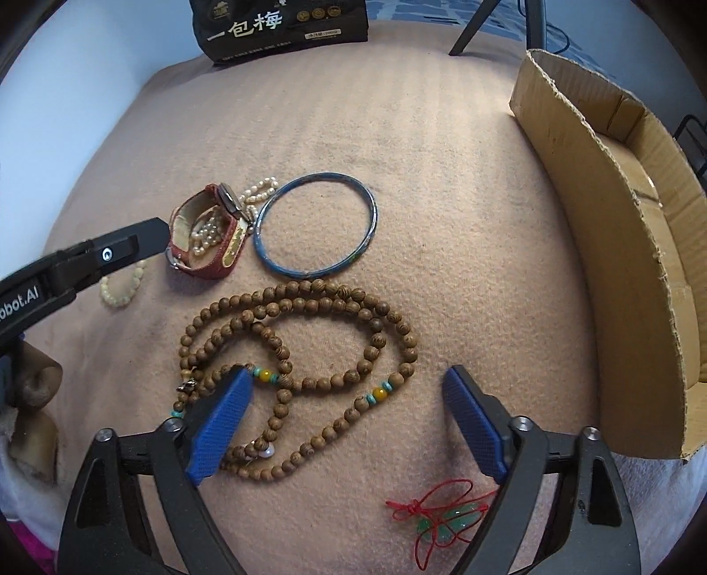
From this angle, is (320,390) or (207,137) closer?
(320,390)

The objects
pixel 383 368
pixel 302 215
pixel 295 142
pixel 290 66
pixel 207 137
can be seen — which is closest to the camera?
pixel 383 368

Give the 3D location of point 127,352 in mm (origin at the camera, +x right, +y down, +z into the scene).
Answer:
(-152, 40, 139)

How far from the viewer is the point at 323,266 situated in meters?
0.134

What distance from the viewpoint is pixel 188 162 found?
0.189 meters

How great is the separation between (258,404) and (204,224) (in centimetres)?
11.3

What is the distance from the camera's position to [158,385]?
12.9 cm

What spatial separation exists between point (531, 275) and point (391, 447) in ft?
0.353

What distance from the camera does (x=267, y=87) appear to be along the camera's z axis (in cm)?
21.3

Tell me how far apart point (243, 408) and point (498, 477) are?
9.7 cm

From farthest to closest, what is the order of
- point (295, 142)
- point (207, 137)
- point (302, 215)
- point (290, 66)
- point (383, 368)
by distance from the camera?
1. point (290, 66)
2. point (207, 137)
3. point (295, 142)
4. point (302, 215)
5. point (383, 368)

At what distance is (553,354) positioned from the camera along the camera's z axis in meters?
0.102

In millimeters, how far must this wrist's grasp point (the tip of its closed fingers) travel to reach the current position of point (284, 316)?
41

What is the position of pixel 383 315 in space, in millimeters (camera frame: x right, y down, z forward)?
(16, 10, 121)

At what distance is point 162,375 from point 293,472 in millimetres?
95

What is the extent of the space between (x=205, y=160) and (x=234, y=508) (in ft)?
0.806

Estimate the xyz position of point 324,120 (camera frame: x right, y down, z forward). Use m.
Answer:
(-0.017, -0.131, 0.175)

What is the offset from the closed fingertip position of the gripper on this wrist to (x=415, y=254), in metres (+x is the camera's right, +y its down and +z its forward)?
(0.032, -0.056, 0.000)

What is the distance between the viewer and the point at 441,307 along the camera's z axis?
11.9 centimetres

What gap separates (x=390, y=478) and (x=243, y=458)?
6.9cm

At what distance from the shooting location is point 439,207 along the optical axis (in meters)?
0.136

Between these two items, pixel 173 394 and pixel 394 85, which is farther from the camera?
pixel 394 85

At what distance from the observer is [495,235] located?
0.413 ft

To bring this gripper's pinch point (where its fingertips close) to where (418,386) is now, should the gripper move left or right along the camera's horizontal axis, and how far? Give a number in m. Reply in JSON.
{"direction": "right", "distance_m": 0.029}

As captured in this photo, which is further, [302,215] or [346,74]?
[346,74]

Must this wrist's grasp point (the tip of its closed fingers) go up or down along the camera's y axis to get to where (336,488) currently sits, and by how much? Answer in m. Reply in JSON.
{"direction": "down", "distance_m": 0.051}

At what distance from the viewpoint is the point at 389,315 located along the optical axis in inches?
4.65
